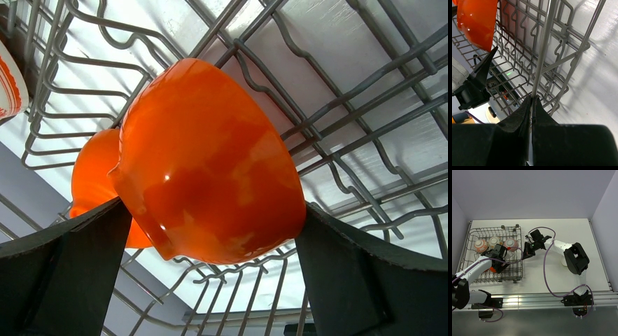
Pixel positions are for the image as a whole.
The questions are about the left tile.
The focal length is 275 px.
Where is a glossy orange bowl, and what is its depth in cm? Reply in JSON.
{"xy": [210, 169], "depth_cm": 10.3}
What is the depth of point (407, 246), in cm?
18.7
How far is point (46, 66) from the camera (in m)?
0.213
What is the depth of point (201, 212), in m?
0.108
